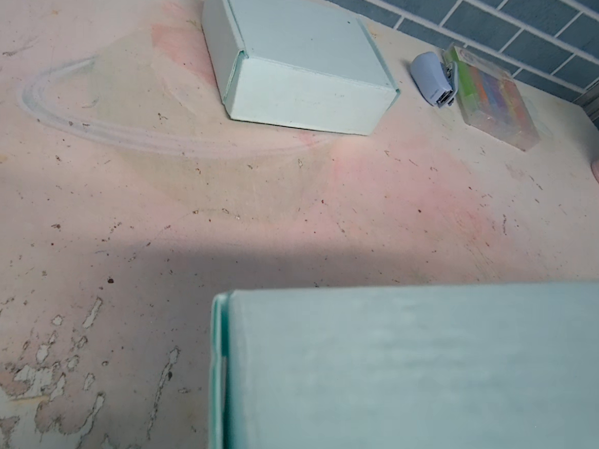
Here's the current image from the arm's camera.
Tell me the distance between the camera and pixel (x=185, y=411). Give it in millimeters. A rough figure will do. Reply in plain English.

The distance from the camera to pixel (x=185, y=411) is 150 millimeters.

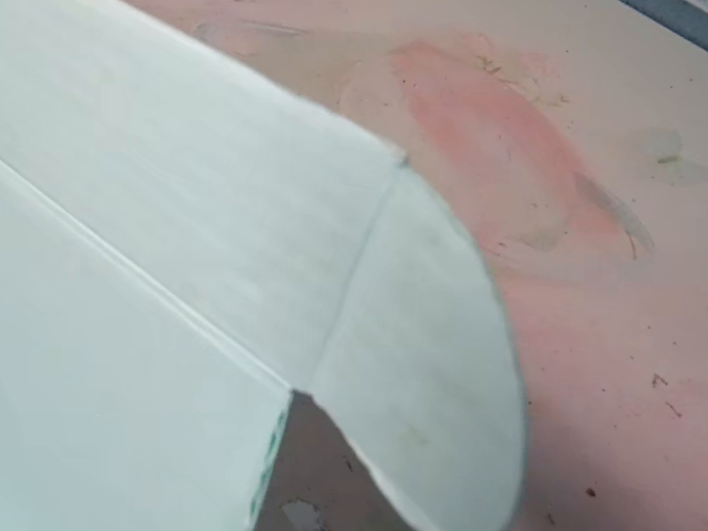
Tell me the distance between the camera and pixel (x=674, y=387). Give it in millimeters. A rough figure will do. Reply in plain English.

The distance from the camera to pixel (x=674, y=387) is 323 millimeters.

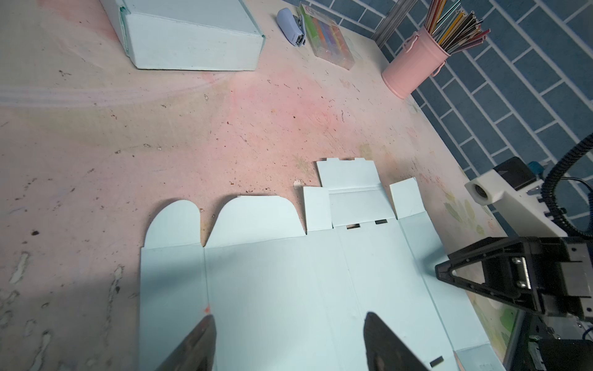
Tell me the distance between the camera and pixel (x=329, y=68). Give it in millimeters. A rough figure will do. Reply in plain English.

The distance from the camera to pixel (x=329, y=68) is 420 millimeters.

